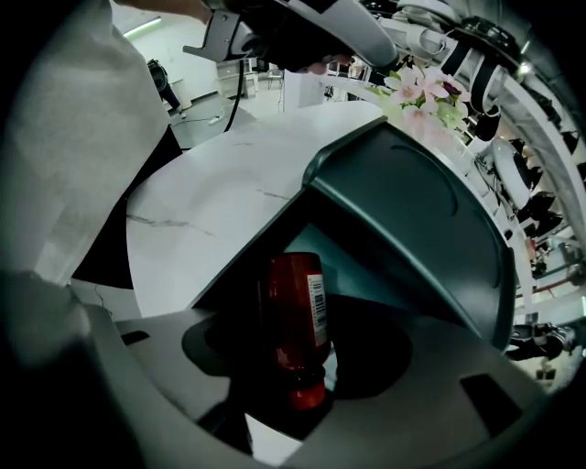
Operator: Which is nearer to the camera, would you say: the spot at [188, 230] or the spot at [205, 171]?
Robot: The spot at [188, 230]
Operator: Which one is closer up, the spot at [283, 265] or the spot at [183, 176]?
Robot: The spot at [283, 265]
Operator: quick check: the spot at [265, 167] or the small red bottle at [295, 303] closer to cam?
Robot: The small red bottle at [295, 303]
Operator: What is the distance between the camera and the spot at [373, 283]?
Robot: 12.2 centimeters
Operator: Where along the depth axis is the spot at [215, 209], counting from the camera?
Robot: 15.3 centimeters
